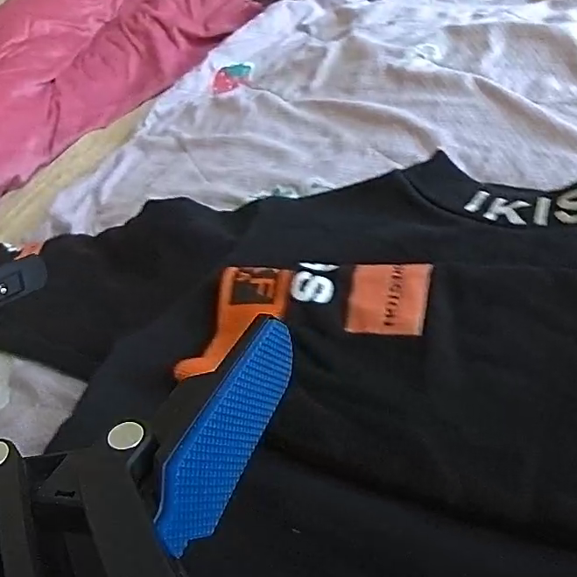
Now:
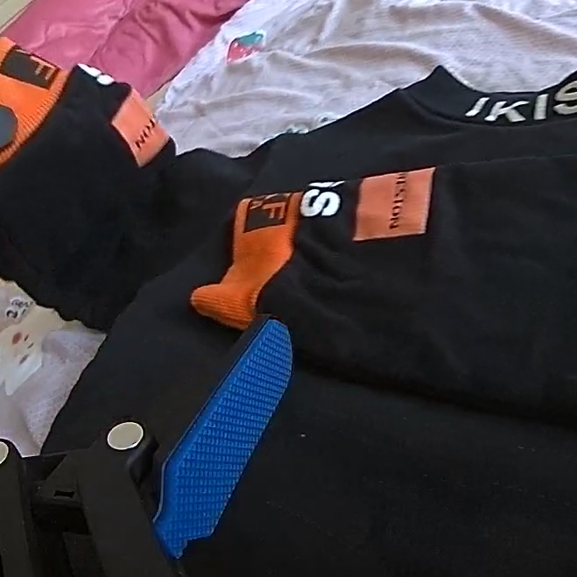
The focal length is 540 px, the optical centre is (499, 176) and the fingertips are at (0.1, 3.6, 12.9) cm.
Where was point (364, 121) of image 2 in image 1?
[357, 198]
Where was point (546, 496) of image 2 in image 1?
out of view
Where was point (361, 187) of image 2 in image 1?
[354, 275]
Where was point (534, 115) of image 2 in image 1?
[534, 219]
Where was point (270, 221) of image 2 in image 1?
[257, 298]
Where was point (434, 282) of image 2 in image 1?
[427, 387]
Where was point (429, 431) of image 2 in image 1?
[420, 538]
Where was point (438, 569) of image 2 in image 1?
out of view
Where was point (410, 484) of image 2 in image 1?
out of view
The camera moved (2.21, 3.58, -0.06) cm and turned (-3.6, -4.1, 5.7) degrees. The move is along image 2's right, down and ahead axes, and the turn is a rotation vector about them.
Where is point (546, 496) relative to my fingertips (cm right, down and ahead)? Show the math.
In image 1: out of view, so can't triangulate
Estimated depth ≈ 15.1 cm
Right of the camera ≈ 1.5 cm
Down from the camera ≈ 10.3 cm
Offset = (right, down, depth) − fingertips = (1.5, 10.3, 15.1) − (0.1, 3.6, 12.9) = (1.4, 6.7, 2.2) cm
Between the fingers? no
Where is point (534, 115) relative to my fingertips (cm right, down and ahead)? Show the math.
In image 1: (534, 219)
Lens distortion: small
Without the rotation = (534, 219) rotated by (3.6, 4.1, -5.7) degrees = (575, 180)
Parallax in y = 180 − 115 = 65 px
Pixels from centre = 180 − 176 = 4 px
Depth = (focal length × move down − pixels from centre × move ahead) / parallax = (540 × 3.58 − 4 × (-0.06)) / 65 = (1933.2 − (-0.24)) / 65 = 1933.44 / 65 = 29.7 cm
Right of the camera = (x − centre x) × depth / focal length = (534 − 499) × 29.7 / 540 = 1.9 cm
Down from the camera = (y − centre y) × depth / focal length = (115 − 176) × 29.7 / 540 = -3.4 cm
Offset = (right, down, depth) − fingertips = (1.9, -3.4, 29.7) − (0.1, 3.6, 12.9) = (1.8, -7.0, 16.8) cm
Between the fingers? no
